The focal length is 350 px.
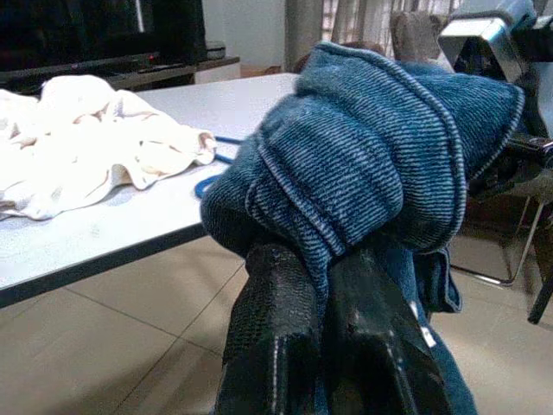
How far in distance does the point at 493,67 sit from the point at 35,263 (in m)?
0.33

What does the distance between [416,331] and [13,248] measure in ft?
1.09

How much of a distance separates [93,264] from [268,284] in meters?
0.26

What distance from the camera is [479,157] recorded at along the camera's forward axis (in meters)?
0.09

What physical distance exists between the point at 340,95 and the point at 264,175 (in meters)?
0.03

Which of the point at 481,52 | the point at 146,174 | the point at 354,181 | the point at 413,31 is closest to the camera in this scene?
the point at 354,181

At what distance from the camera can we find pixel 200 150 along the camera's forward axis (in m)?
0.44

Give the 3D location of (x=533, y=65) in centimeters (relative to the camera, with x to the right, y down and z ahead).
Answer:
(13.0, -7.5, 17.5)

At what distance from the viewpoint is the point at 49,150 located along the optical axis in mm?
389

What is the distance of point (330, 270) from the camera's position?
2.88 inches

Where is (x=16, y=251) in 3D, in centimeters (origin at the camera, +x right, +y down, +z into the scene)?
(-21.3, 3.2, 28.4)

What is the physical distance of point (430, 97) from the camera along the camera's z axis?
73 millimetres

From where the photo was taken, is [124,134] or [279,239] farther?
[124,134]

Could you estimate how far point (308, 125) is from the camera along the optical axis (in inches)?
2.97

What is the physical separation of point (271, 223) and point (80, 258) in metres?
0.25

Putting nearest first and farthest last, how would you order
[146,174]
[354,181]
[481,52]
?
[354,181], [481,52], [146,174]

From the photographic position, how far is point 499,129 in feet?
0.28

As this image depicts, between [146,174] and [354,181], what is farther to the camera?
[146,174]

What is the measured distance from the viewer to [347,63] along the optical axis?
8.7cm

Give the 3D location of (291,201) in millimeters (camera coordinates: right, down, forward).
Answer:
(3, -2, 72)

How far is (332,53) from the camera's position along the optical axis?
0.09 metres

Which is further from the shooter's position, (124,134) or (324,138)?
(124,134)
